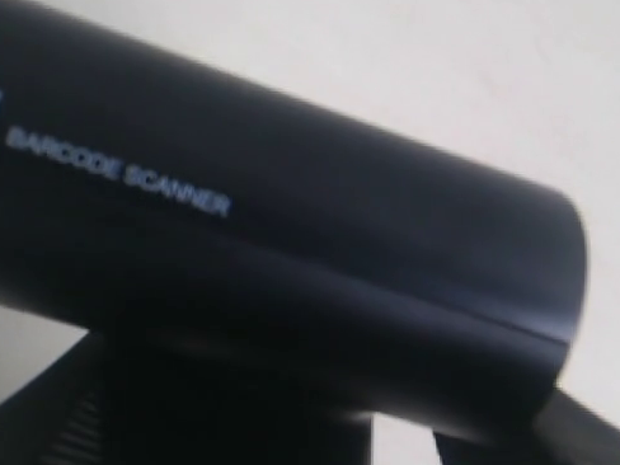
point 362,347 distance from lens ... 3 in.
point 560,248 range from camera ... 3 in.
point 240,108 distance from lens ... 3 in.
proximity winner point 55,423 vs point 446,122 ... Point 55,423.
